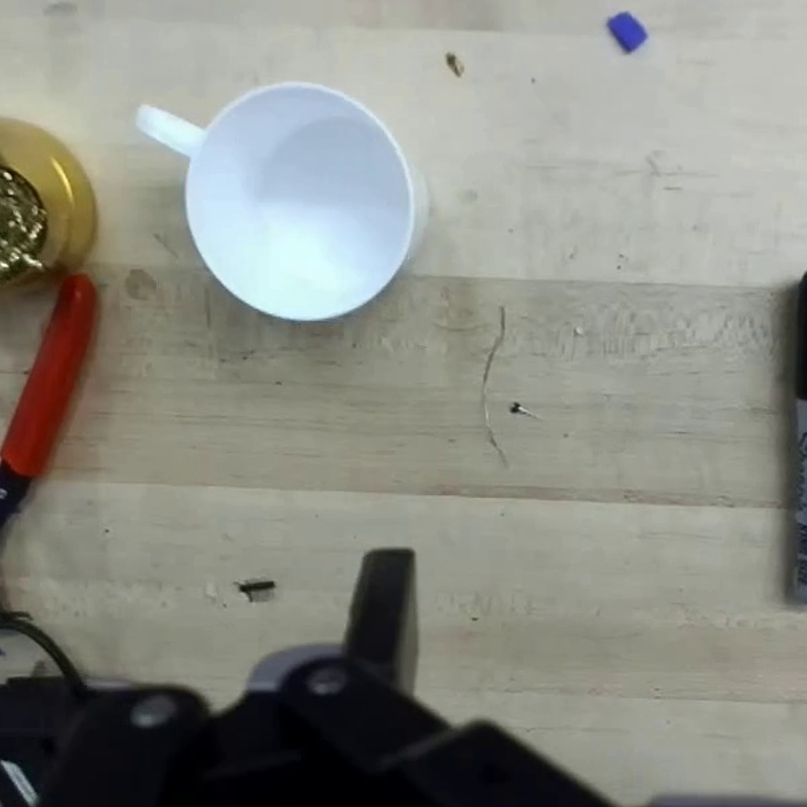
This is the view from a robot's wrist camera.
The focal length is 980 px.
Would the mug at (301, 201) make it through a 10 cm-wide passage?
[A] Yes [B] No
[A] Yes
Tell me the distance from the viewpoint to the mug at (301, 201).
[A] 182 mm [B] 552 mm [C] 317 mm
[C] 317 mm
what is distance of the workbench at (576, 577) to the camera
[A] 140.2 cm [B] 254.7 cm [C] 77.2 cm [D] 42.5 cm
[D] 42.5 cm
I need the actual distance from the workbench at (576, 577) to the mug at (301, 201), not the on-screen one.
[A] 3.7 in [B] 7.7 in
[B] 7.7 in
